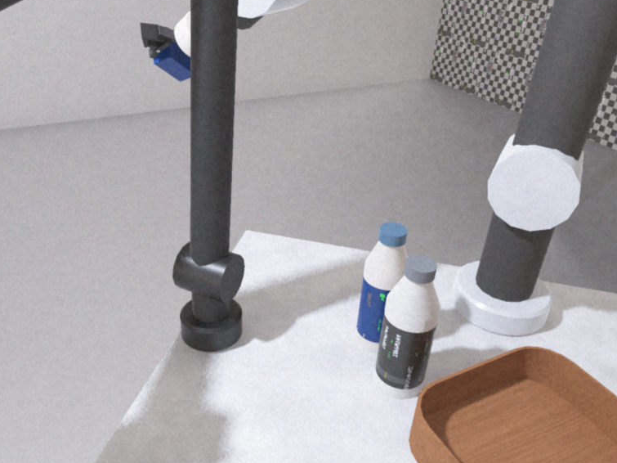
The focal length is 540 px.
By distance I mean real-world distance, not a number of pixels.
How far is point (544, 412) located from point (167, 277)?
5.130ft

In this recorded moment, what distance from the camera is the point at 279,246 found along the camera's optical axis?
2.676 feet

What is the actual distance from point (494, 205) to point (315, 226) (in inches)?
67.37

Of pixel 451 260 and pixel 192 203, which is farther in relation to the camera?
pixel 451 260

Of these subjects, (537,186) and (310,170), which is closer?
(537,186)

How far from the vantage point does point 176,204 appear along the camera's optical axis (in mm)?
2398

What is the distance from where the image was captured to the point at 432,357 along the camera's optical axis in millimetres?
629

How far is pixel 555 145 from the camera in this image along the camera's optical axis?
1.855 feet

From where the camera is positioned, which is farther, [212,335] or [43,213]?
[43,213]

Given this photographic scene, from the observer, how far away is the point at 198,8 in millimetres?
464

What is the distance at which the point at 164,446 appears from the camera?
506 mm

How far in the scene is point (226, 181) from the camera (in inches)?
21.16

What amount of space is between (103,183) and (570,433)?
7.801 feet

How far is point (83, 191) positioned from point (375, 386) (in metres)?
2.200

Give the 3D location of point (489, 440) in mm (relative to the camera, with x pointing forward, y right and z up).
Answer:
(529, 179, -206)

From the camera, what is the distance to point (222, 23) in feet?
1.534

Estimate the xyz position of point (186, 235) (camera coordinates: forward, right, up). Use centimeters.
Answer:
(218.1, -49.3, -1.8)

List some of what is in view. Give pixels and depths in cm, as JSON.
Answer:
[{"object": "bottle", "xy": [408, 330], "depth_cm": 52.4}, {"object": "block", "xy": [174, 62], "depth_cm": 75.2}]
